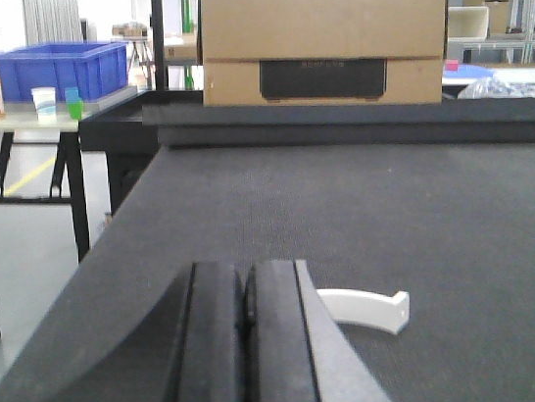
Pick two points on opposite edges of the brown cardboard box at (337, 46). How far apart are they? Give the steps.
Real size ~ 45.6 cm
Endpoints: (201, 49), (443, 44)
Apparent size = sqrt((443 - 201)**2 + (49 - 44)**2) = 242 px
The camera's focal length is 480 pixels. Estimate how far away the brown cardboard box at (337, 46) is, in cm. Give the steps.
Depth = focal length * real size / apparent size = 480 * 45.6 / 242 = 90.4 cm
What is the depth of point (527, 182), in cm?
71.1
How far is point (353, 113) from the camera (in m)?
0.911
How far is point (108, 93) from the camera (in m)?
1.615
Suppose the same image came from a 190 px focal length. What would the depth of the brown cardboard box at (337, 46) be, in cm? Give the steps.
Depth = focal length * real size / apparent size = 190 * 45.6 / 242 = 35.8 cm
